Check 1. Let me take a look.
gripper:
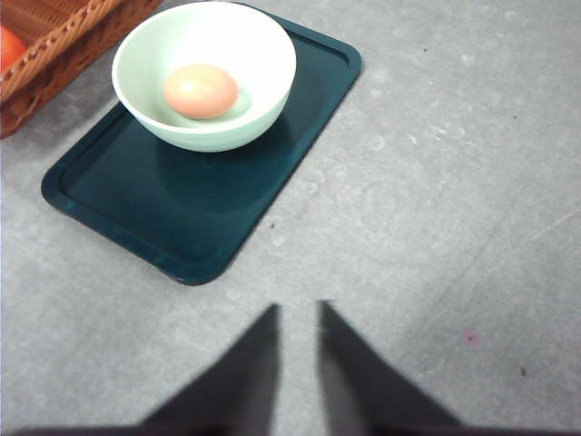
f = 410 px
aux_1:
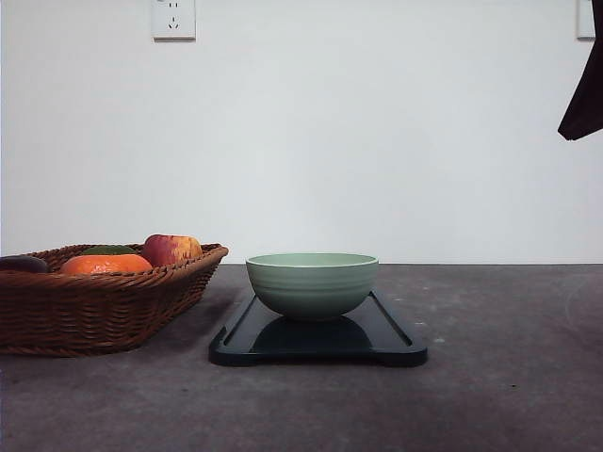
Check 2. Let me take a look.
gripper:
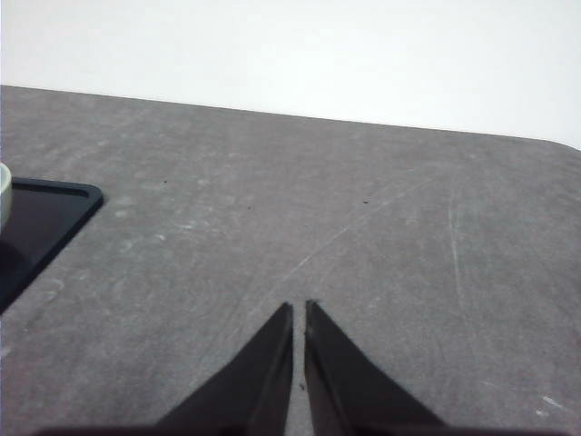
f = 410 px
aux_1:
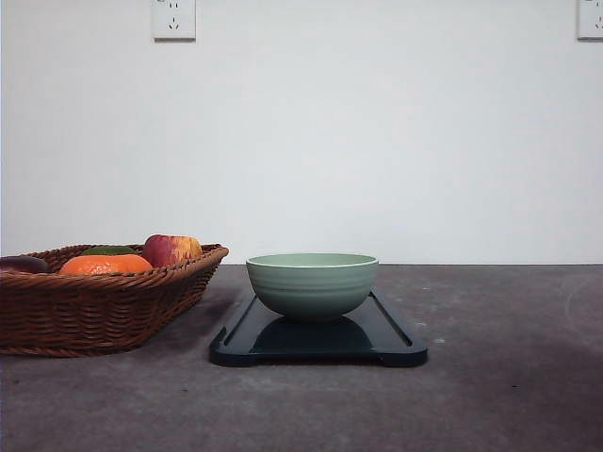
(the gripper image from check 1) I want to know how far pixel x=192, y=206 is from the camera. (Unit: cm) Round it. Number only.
32
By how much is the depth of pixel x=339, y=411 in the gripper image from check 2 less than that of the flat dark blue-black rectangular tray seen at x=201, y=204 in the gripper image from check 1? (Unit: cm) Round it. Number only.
24
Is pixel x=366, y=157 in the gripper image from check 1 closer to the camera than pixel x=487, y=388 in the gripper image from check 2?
no
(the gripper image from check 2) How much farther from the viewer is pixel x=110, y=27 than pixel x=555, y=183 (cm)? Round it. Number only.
9
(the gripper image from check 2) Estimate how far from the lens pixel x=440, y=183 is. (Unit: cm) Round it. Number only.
53
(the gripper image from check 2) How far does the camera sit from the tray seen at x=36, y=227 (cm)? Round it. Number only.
36
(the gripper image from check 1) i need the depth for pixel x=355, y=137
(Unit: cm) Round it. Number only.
35
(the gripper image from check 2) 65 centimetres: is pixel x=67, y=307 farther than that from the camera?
no
